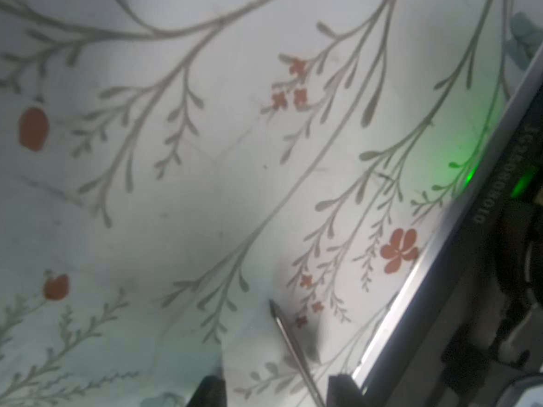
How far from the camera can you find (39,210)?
71mm

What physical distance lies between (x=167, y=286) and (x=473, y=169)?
0.101 metres

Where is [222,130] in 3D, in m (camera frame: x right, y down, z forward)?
(-0.012, -0.017, 0.078)

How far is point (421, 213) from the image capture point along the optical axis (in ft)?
0.331

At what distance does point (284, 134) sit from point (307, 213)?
2.2 cm

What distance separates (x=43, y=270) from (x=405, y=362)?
0.114 metres

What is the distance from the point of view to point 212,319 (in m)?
0.091

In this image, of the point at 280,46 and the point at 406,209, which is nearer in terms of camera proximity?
the point at 280,46

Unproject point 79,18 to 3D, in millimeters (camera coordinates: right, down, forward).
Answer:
(-39, -35, 64)

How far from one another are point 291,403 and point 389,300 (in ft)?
0.159

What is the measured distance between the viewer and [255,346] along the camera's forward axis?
9.7 centimetres

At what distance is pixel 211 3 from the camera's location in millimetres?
70

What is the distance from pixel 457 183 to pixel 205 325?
0.295 ft

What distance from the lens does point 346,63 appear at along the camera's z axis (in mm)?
81

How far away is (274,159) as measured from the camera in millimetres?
83

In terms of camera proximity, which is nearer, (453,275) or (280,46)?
(280,46)

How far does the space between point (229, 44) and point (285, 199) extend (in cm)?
3.9

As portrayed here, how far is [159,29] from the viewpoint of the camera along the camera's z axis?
6.9 centimetres

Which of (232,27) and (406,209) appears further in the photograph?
(406,209)

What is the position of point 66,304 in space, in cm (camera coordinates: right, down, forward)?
(-5.2, 2.4, 7.8)

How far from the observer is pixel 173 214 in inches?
3.14
